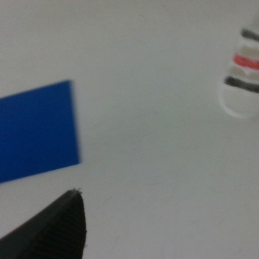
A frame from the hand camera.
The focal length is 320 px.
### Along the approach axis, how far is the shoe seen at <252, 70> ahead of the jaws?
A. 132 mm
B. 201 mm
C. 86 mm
B.

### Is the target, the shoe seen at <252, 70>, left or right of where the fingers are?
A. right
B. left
A.

